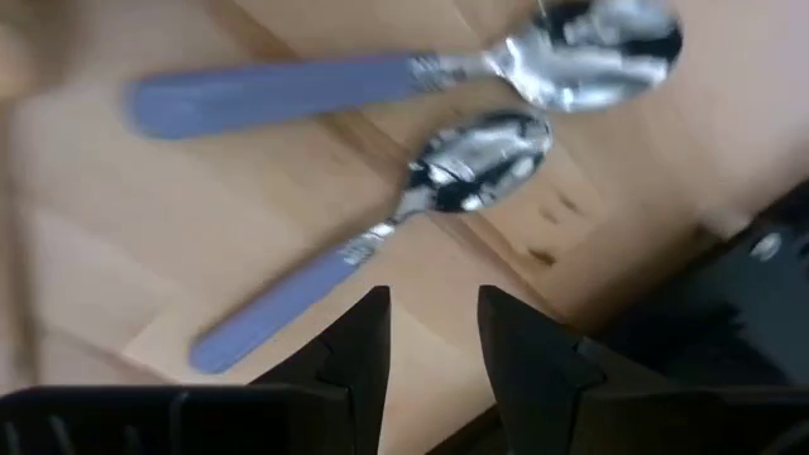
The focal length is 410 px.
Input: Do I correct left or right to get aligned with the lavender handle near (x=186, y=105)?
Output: left
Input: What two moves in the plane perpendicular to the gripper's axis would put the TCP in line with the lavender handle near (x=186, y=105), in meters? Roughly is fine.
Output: 0.07m left; 0.05m up
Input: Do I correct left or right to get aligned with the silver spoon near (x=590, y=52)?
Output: right
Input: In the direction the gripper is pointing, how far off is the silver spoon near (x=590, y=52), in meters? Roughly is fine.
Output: about 0.04m
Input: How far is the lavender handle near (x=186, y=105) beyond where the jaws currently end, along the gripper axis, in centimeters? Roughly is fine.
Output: about 3cm
